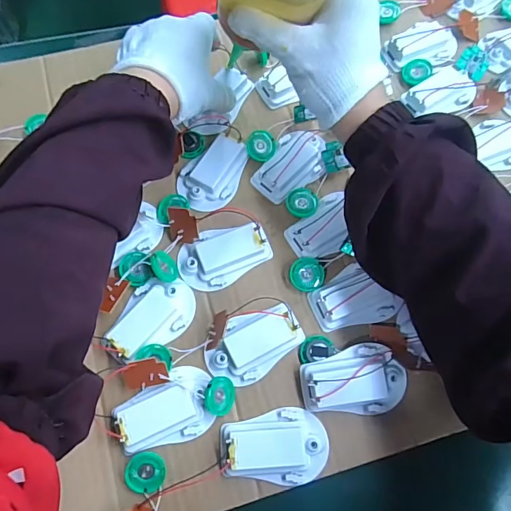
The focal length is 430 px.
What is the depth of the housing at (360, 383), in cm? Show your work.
Opposite edges: (299, 377), (407, 377)
Physical size ≈ 8.3 cm
Size in the image = 407 − 299 = 108 px
Depth = focal length × physical size / size in the image = 430 × 8.3 / 108 = 33.0 cm
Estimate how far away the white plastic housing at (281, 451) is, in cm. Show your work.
Opposite edges: (219, 447), (330, 447)
Physical size ≈ 8.2 cm
Size in the image = 330 − 219 = 111 px
Depth = focal length × physical size / size in the image = 430 × 8.2 / 111 = 31.8 cm
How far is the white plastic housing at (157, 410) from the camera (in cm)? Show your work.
Opposite edges: (111, 412), (207, 386)
Physical size ≈ 7.5 cm
Size in the image = √((207 − 111)² + (412 − 386)²) = 99 px
Depth = focal length × physical size / size in the image = 430 × 7.5 / 99 = 32.6 cm
